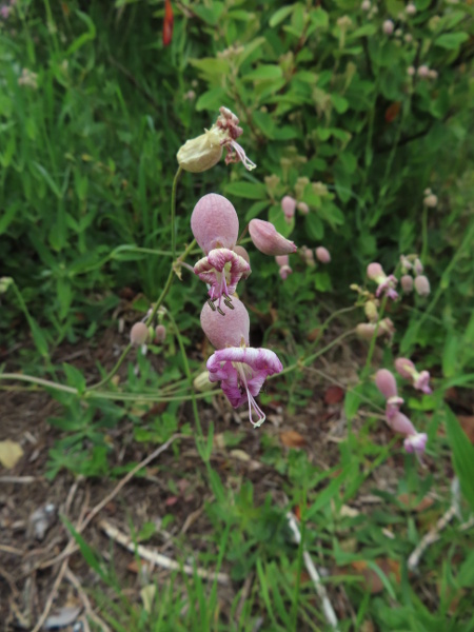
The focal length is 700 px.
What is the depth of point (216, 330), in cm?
18.8
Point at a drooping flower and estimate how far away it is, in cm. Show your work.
Pixel: (237, 358)
Endpoints: (208, 303), (260, 425)
Apparent span = sqrt((260 - 208)**2 + (425 - 303)**2) = 133 px
True span ~ 3.5 cm
Distance from the camera = focal length * true span / apparent span = 700 * 3.5 / 133 = 18.4 cm
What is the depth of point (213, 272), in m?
0.178
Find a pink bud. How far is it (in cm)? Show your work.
Pixel: (215, 222)
Endpoints: (210, 193), (218, 247)
Apparent span = sqrt((218 - 210)**2 + (247 - 193)**2) = 55 px
True span ~ 1.5 cm
Distance from the camera = focal length * true span / apparent span = 700 * 1.5 / 55 = 19.1 cm
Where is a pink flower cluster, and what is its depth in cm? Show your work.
Pixel: (229, 309)
Endpoints: (220, 195), (254, 425)
Apparent span = sqrt((254 - 220)**2 + (425 - 195)**2) = 232 px
True span ~ 6.2 cm
Distance from the camera = focal length * true span / apparent span = 700 * 6.2 / 232 = 18.7 cm
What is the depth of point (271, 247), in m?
0.196
